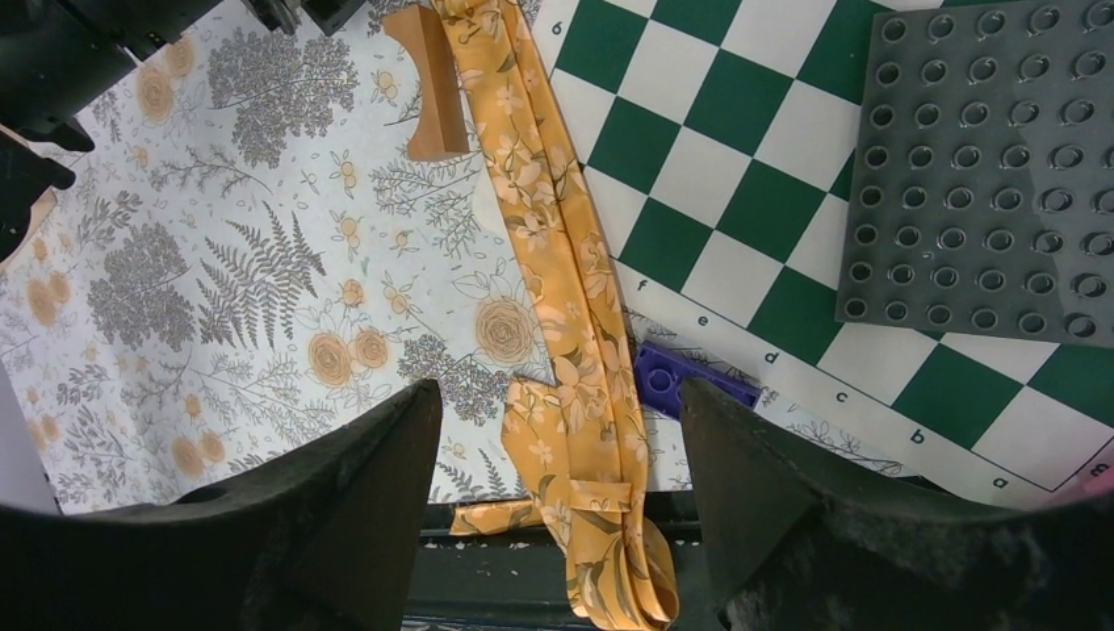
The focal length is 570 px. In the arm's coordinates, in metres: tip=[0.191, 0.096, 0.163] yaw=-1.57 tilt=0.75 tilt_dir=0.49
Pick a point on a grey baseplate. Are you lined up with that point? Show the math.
Grey baseplate: pixel (997, 172)
Going straight down, the gripper lands at: (688, 293)
Error right in the picture ≈ 0.121 m
Error up in the picture ≈ 0.058 m
Picture right, in the arm's axes = (cos(yaw), sin(yaw)) = (cos(-1.57), sin(-1.57)) = (0.001, -1.000)
Picture up, in the arm's axes = (-sin(yaw), cos(yaw)) = (1.000, 0.001)
Move = error right · picture right + error up · picture up = 0.121 · (0.001, -1.000) + 0.058 · (1.000, 0.001) = (0.058, -0.121) m
Goal = tip + move = (0.191, 0.096) + (0.058, -0.121) = (0.249, -0.025) m
Distance to move = √(0.058² + (-0.121)²) = 0.134 m
Lined up (within 0.02 m)? 0.134 ≥ 0.02, so no
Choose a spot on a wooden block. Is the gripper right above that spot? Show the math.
Wooden block: pixel (439, 79)
Going straight down, the gripper lands at: (688, 293)
Error right in the picture ≈ -0.133 m
Error up in the picture ≈ 0.109 m
Picture right, in the arm's axes = (cos(yaw), sin(yaw)) = (cos(-1.57), sin(-1.57)) = (0.001, -1.000)
Picture up, in the arm's axes = (-sin(yaw), cos(yaw)) = (1.000, 0.001)
Move = error right · picture right + error up · picture up = -0.133 · (0.001, -1.000) + 0.109 · (1.000, 0.001) = (0.109, 0.133) m
Goal = tip + move = (0.191, 0.096) + (0.109, 0.133) = (0.300, 0.229) m
Distance to move = √(0.109² + 0.133²) = 0.172 m
Lined up (within 0.02 m)? 0.172 ≥ 0.02, so no
